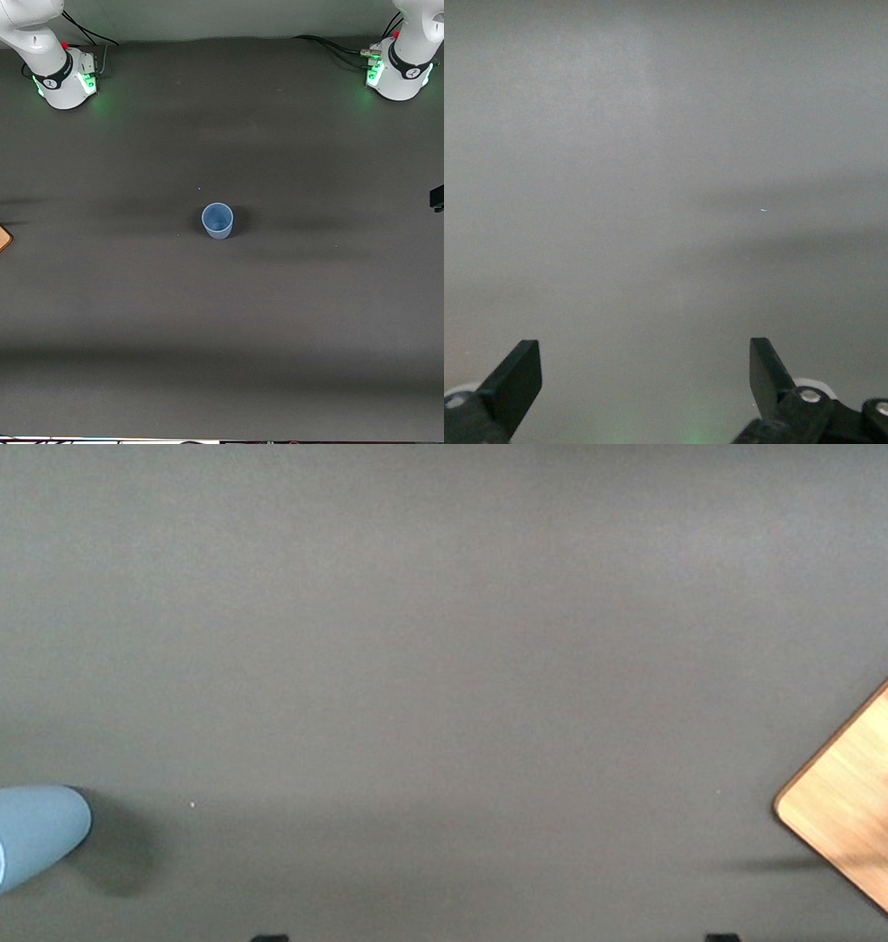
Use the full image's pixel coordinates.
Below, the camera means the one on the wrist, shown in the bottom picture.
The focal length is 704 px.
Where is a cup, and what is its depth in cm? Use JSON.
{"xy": [10, 846], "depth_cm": 50.0}
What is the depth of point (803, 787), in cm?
54.2
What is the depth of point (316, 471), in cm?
54.3
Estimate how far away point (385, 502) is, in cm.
54.2
